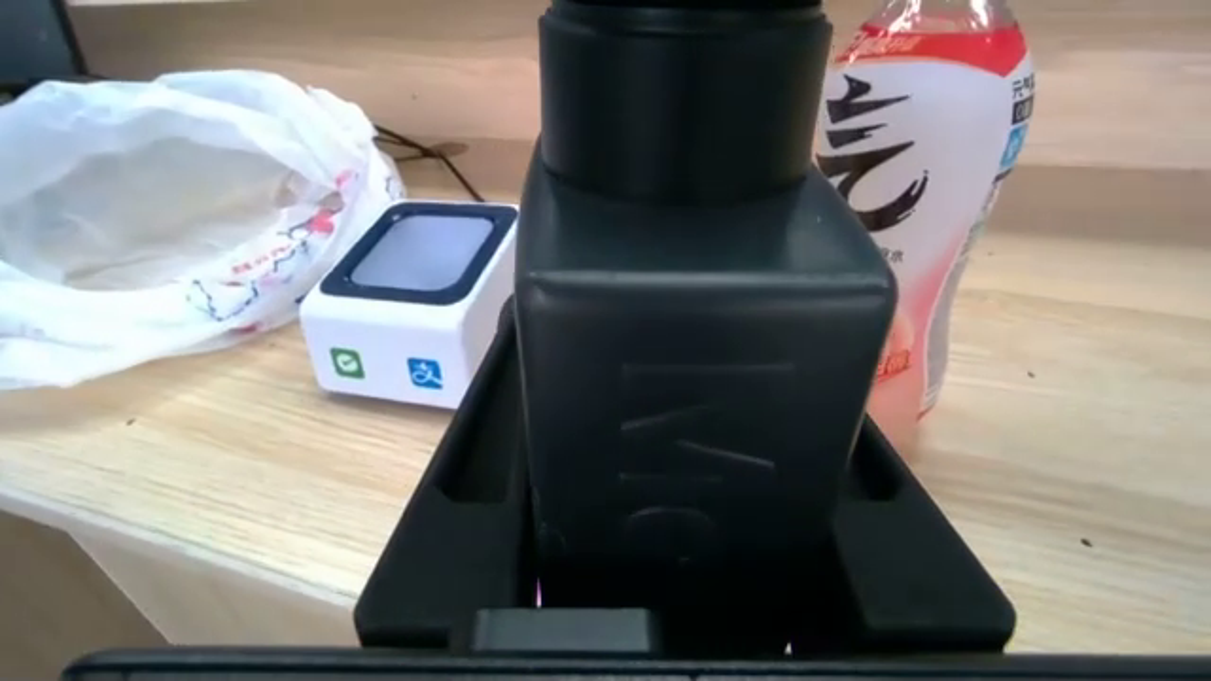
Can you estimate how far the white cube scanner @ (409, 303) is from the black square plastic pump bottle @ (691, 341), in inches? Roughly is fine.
approximately 11 in
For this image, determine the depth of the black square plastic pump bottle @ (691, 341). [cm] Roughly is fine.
approximately 6 cm
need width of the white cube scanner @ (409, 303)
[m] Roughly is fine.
approximately 0.10 m
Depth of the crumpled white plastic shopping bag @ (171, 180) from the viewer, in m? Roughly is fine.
approximately 0.53 m
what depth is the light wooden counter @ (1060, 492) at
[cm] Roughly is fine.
approximately 26 cm
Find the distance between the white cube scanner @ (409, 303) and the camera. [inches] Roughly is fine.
approximately 12 in
